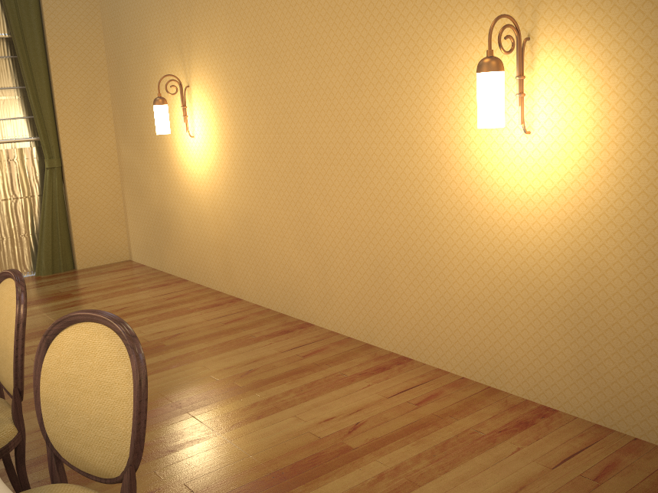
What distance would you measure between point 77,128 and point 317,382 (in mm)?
4275

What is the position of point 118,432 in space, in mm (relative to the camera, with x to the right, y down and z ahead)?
(-542, 480, 1746)

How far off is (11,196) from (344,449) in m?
4.95

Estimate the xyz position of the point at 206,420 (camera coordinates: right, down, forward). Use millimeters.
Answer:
(-594, 844, 3295)

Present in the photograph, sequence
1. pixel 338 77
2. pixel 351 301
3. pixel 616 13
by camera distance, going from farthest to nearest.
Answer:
pixel 351 301 → pixel 338 77 → pixel 616 13

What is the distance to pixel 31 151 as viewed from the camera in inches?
259

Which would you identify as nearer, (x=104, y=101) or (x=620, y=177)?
(x=620, y=177)

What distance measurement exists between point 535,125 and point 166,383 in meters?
2.36

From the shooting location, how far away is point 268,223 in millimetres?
4884

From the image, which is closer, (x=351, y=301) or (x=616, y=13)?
(x=616, y=13)

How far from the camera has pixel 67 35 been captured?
6475 mm

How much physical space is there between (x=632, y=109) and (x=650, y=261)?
1.97 ft

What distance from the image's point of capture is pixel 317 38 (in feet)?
13.4

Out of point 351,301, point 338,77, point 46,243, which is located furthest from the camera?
point 46,243

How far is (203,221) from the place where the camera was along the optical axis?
5676 millimetres

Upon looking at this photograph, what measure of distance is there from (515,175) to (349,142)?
1181mm

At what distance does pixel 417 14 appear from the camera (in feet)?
11.3

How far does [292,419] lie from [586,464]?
131 centimetres

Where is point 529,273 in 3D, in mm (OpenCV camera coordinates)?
(933, 126, 3184)

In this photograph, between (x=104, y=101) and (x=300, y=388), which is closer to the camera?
(x=300, y=388)

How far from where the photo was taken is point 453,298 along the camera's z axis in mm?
3591

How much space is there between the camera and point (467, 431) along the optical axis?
3.04 meters

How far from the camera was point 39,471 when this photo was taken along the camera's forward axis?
2.91 meters
